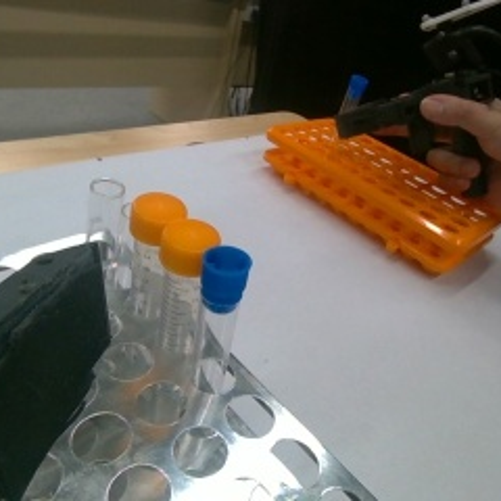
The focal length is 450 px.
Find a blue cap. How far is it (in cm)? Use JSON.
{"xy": [224, 259], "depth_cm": 15.7}
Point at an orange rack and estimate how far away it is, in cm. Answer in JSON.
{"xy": [433, 224], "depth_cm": 39.6}
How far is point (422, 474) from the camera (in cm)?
24.9
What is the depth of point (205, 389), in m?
0.174
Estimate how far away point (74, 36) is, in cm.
142.3
